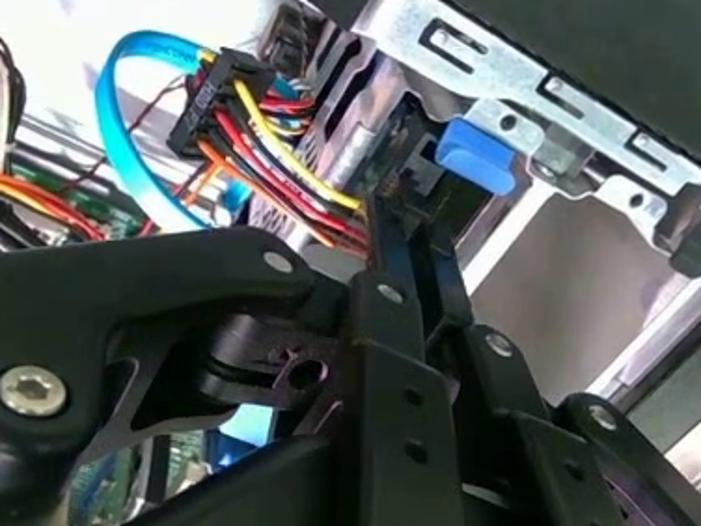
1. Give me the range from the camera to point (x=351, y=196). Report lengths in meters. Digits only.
0.17
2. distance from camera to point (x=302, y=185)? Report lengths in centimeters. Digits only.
16
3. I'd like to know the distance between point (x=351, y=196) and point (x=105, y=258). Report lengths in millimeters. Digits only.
80
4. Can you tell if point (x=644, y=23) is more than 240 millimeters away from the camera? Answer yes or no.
no
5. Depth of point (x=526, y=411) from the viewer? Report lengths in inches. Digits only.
4
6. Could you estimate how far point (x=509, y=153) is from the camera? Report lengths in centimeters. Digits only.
15
